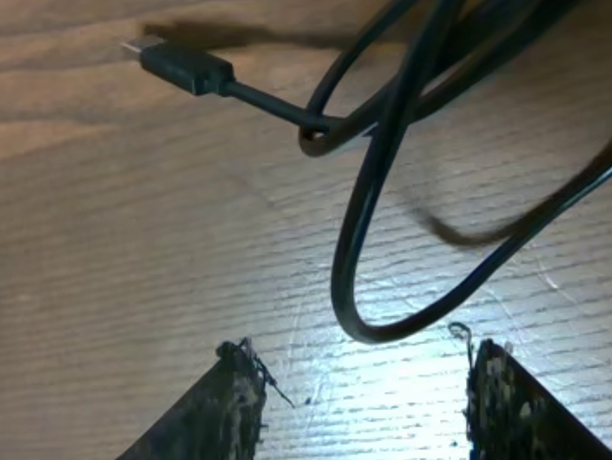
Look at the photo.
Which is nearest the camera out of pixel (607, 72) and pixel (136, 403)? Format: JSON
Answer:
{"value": "pixel (607, 72)"}
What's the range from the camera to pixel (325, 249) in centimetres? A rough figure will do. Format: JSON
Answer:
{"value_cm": 19}
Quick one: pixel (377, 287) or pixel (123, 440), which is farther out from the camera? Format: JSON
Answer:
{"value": "pixel (123, 440)"}
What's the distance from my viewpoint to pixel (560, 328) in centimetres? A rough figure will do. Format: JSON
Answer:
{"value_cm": 17}
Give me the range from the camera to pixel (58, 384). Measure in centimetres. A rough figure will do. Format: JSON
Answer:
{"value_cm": 23}
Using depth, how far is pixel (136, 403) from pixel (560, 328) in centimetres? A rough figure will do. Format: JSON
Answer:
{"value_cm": 15}
